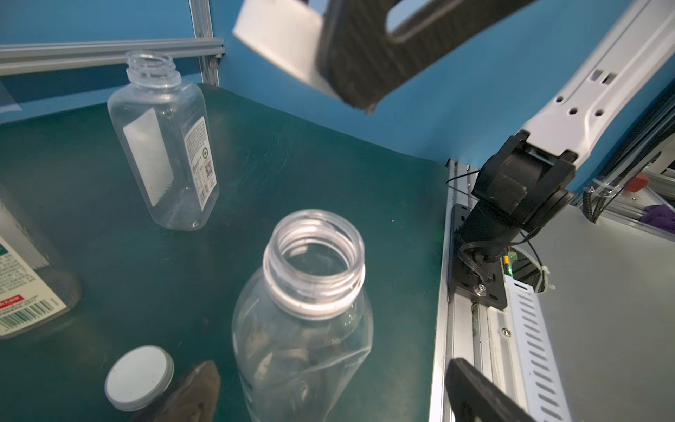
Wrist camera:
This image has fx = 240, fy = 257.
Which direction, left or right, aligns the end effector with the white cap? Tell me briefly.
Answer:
left
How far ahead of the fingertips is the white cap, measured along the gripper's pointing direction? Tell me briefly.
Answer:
About 1.8 inches along the axis.
